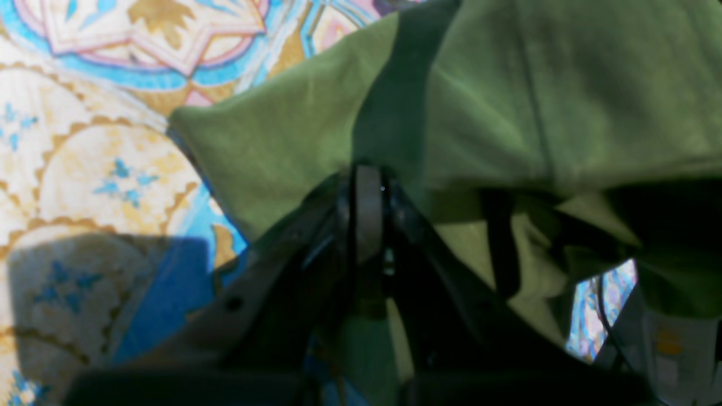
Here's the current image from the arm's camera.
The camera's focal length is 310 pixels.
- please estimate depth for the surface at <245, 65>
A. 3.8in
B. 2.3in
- A. 3.8in
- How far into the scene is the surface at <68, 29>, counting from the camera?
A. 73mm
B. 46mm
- A. 73mm
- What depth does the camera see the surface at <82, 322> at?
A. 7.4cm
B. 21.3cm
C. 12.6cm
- A. 7.4cm
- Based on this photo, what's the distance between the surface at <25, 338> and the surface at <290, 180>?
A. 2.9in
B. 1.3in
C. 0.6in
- A. 2.9in
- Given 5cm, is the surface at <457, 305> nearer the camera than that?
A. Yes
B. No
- B. No
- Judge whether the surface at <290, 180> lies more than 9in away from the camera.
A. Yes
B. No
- B. No
